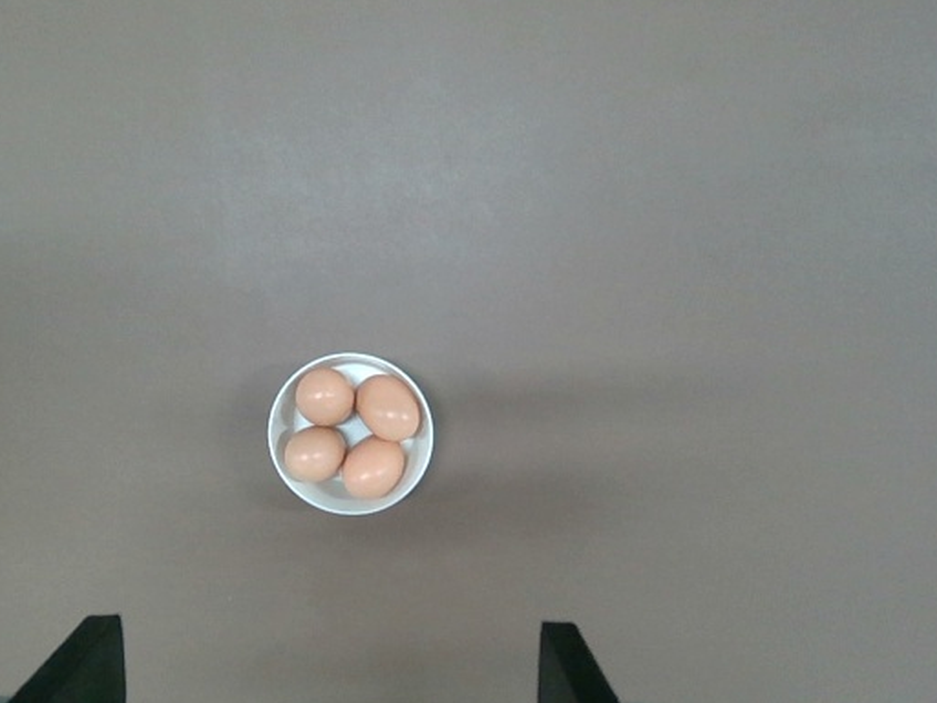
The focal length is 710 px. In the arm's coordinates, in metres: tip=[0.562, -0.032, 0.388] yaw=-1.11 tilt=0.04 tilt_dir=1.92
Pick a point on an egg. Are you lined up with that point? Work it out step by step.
Egg: pixel (386, 402)
Spot straight below the gripper: (383, 406)
Offset right in the picture: about 0.003 m
Offset up in the picture: about 0.003 m
Picture right, in the arm's axes = (cos(yaw), sin(yaw)) = (cos(-1.11), sin(-1.11)) = (0.445, -0.896)
Picture up, in the arm's axes = (-sin(yaw), cos(yaw)) = (0.896, 0.445)
Move = offset right * picture right + offset up * picture up = 0.003 * (0.445, -0.896) + 0.003 * (0.896, 0.445) = (0.004, -0.001) m
New position = tip + move = (0.562, -0.032) + (0.004, -0.001) = (0.566, -0.033) m
Distance to move = sqrt(0.004^2 + (-0.001)^2) = 0.004 m
Lined up (within 0.02 m)? 0.004 < 0.02, so yes
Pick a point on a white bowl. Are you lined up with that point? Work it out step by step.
White bowl: pixel (357, 366)
Spot straight below the gripper: (383, 406)
Offset right in the picture: about -0.021 m
Offset up in the picture: about 0.026 m
Picture right, in the arm's axes = (cos(yaw), sin(yaw)) = (cos(-1.11), sin(-1.11)) = (0.445, -0.896)
Picture up, in the arm's axes = (-sin(yaw), cos(yaw)) = (0.896, 0.445)
Move = offset right * picture right + offset up * picture up = -0.021 * (0.445, -0.896) + 0.026 * (0.896, 0.445) = (0.014, 0.030) m
New position = tip + move = (0.562, -0.032) + (0.014, 0.030) = (0.576, -0.002) m
Distance to move = sqrt(0.014^2 + 0.030^2) = 0.033 m
Lined up (within 0.02 m)? 0.033 >= 0.02, so no
